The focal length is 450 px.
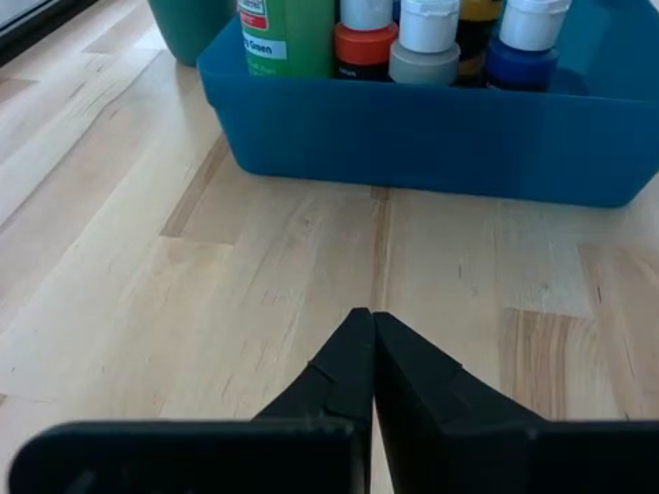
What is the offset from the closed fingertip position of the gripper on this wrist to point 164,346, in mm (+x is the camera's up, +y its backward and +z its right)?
(-24, -87, -84)

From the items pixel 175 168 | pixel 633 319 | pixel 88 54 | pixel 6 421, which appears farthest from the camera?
pixel 88 54

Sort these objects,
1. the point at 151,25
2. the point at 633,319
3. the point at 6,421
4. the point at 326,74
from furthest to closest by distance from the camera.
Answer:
the point at 151,25, the point at 326,74, the point at 633,319, the point at 6,421

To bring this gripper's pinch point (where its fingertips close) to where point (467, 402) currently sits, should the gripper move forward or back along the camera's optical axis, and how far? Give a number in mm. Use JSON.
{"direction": "back", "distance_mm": 47}

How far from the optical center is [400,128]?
0.741 feet

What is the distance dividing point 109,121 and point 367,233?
0.709 ft

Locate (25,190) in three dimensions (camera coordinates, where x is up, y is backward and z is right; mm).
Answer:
(35, -273, -188)

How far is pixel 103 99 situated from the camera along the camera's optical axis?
345mm

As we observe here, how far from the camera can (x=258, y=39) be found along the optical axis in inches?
8.47

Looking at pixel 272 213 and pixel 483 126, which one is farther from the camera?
pixel 272 213

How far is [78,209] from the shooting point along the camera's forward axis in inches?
10.22

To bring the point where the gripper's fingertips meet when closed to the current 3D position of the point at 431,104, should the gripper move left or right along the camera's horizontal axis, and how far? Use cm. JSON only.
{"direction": "right", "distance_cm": 3.8}

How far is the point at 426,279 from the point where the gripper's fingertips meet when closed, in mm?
115

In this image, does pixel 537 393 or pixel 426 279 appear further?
pixel 426 279

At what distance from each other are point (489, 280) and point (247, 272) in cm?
11.9

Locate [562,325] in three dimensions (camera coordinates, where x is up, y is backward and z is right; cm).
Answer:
(-3.5, -19.8, 10.4)

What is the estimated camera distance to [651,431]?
35mm

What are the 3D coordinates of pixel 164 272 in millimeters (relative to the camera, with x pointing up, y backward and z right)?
(-13, -225, -84)

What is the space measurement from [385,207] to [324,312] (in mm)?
78

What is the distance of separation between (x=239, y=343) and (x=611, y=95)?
29.6cm

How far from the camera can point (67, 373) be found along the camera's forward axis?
0.620 ft

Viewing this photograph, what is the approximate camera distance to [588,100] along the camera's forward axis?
0.644 ft

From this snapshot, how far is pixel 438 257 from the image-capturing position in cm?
22.7

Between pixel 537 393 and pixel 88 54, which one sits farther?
pixel 88 54

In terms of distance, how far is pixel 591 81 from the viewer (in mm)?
338

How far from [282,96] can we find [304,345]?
12.2cm
